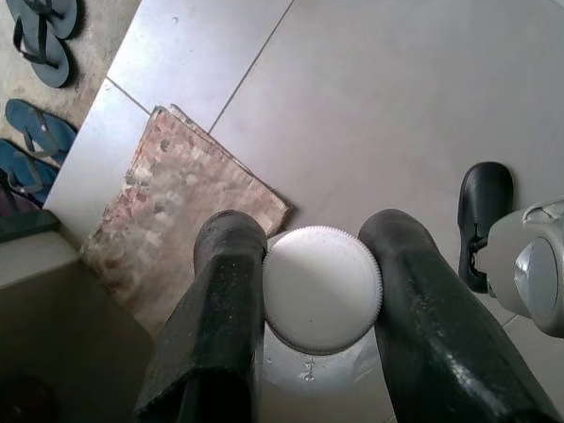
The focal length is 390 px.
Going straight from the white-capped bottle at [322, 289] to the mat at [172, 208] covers 0.699m.
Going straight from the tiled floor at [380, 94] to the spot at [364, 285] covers 0.566m.
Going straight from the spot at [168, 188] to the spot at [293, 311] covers 0.698m.
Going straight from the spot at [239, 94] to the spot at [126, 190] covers 0.305m.
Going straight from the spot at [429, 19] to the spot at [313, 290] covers 0.594m.
